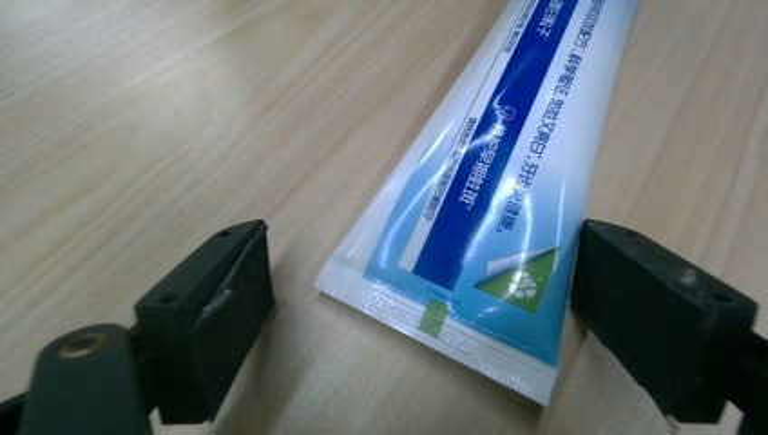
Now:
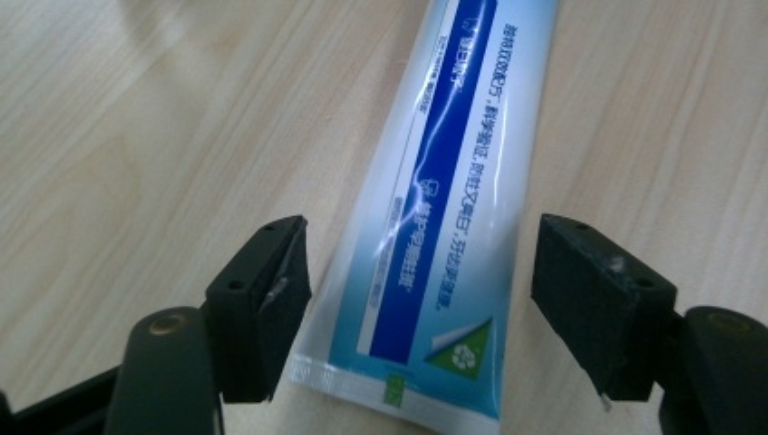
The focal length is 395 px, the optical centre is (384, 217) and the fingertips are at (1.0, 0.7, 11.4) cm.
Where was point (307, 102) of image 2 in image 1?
[387, 68]
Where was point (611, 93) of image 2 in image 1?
[684, 95]
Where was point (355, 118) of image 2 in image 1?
[432, 86]
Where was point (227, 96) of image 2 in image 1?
[310, 55]
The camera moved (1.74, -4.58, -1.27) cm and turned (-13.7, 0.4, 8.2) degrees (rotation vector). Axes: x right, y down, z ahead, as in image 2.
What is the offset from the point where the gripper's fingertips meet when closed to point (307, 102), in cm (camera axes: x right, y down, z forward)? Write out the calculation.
In image 1: (387, 68)
Lens distortion: small
Without the rotation = (387, 68) rotated by (13.7, -0.4, -8.2) degrees = (353, -51)
Disparity in y = -51 − 102 = -153 px
Pixels from centre = -51 − 217 = -268 px
Depth = (focal length × move down − pixels from centre × move ahead) / disparity = (395 × (-4.58) − (-268) × (-1.27)) / (-153) = (-1809.1 − 340.36) / (-153) = -2149.46 / (-153) = 14.0 cm
Right of the camera = (x − centre x) × depth / focal length = (307 − 384) × 14.0 / 395 = -2.7 cm
Down from the camera = (y − centre y) × depth / focal length = (102 − 217) × 14.0 / 395 = -4.1 cm
Offset = (right, down, depth) − fingertips = (-2.7, -4.1, 14.0) − (1.0, 0.7, 11.4) = (-3.7, -4.8, 2.6) cm
If I closed now, would that point be between the fingertips? no
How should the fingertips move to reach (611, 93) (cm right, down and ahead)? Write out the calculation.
In image 1: (684, 95)
Lens distortion: small
Without the rotation = (684, 95) rotated by (13.7, -0.4, -8.2) degrees = (687, -67)
Disparity in y = -67 − 93 = -160 px
Pixels from centre = -67 − 217 = -284 px
Depth = (focal length × move down − pixels from centre × move ahead) / disparity = (395 × (-4.58) − (-284) × (-1.27)) / (-160) = (-1809.1 − 360.68) / (-160) = -2169.78 / (-160) = 13.6 cm
Right of the camera = (x − centre x) × depth / focal length = (611 − 384) × 13.6 / 395 = 7.8 cm
Down from the camera = (y − centre y) × depth / focal length = (93 − 217) × 13.6 / 395 = -4.3 cm
Offset = (right, down, depth) − fingertips = (7.8, -4.3, 13.6) − (1.0, 0.7, 11.4) = (6.8, -5.0, 2.2) cm
If I closed now, would that point be between the fingertips? no
